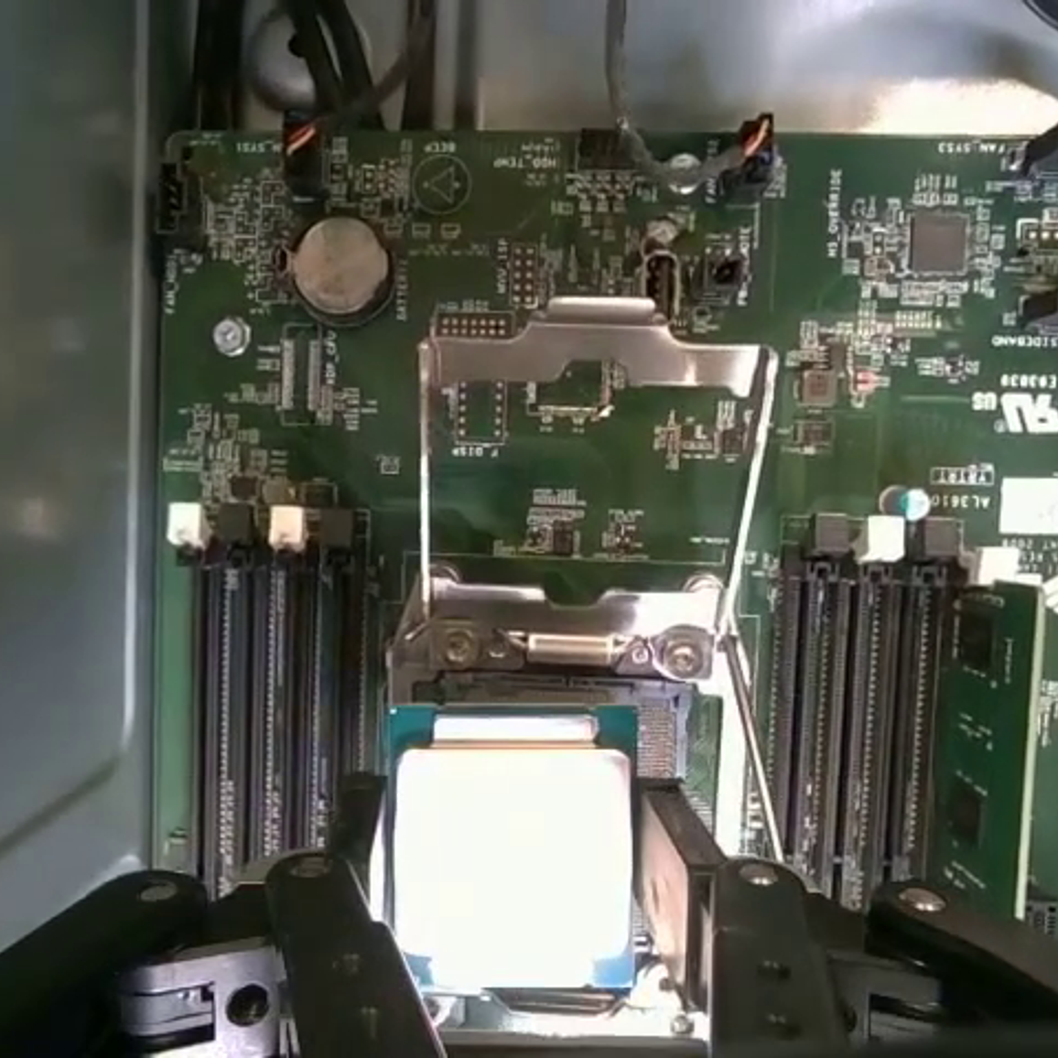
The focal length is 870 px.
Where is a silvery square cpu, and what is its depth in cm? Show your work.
Position in the image: (510, 847)
Edges: (511, 713), (511, 986)
Span in pixels = 986 - 713 = 273 px
Real span ~ 4.7 cm
Depth = focal length * real span / span in pixels = 870 * 4.7 / 273 = 15.0 cm
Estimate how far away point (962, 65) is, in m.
0.19
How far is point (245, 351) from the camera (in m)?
0.19
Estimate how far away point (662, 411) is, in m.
0.18
